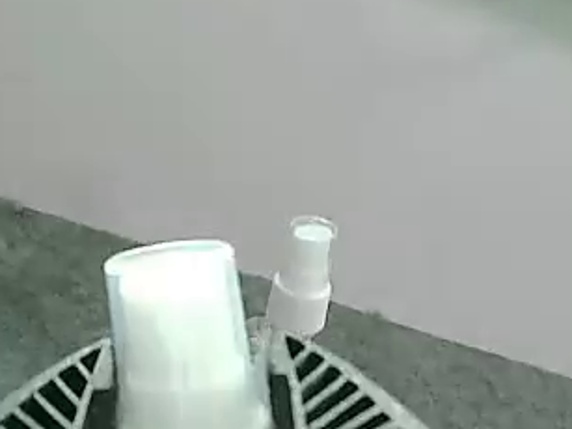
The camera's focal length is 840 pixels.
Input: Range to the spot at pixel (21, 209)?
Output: It's about 485 millimeters away.
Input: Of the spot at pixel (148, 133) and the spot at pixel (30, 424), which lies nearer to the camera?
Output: The spot at pixel (30, 424), it seems.
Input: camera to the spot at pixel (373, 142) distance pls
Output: Estimated at 490 millimeters.
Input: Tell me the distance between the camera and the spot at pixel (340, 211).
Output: Estimated at 510 millimeters.
